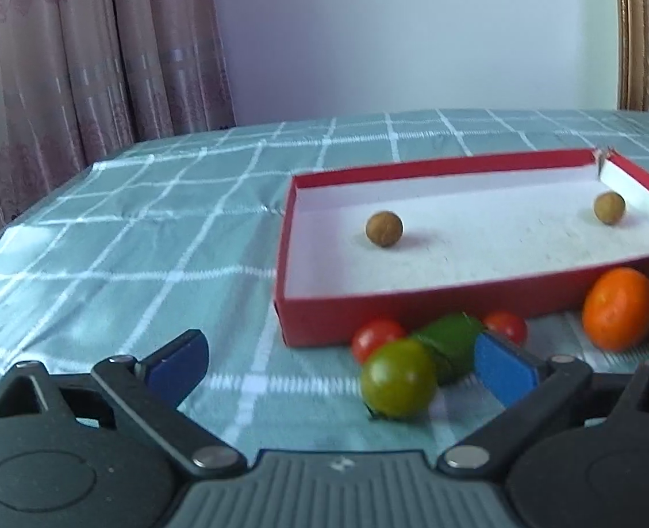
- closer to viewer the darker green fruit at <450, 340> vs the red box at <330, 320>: darker green fruit
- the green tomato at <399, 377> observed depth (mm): 173
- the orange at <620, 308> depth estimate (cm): 17.8
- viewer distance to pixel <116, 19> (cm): 87.4
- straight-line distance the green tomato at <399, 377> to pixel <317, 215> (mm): 222
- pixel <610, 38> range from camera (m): 0.854
